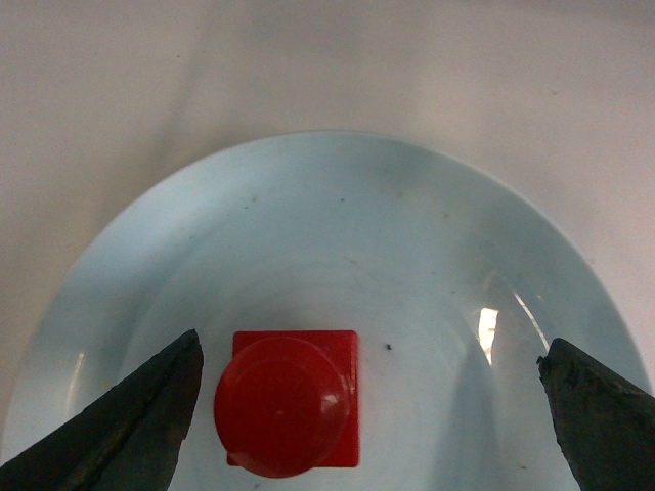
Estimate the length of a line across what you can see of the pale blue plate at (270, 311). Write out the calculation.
Physical span ~ 17.6 cm
Edge pixels: (47, 311), (617, 311)
Span in the image = 617 - 47 = 570 px
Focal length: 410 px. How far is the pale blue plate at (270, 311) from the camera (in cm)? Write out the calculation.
Depth = focal length * physical span / span in the image = 410 * 17.6 / 570 = 12.7 cm
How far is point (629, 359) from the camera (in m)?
0.119
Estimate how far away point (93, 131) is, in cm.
16.3
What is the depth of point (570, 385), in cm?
8.9
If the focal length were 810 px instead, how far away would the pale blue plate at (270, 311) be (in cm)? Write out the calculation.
Depth = focal length * physical span / span in the image = 810 * 17.6 / 570 = 25.0 cm
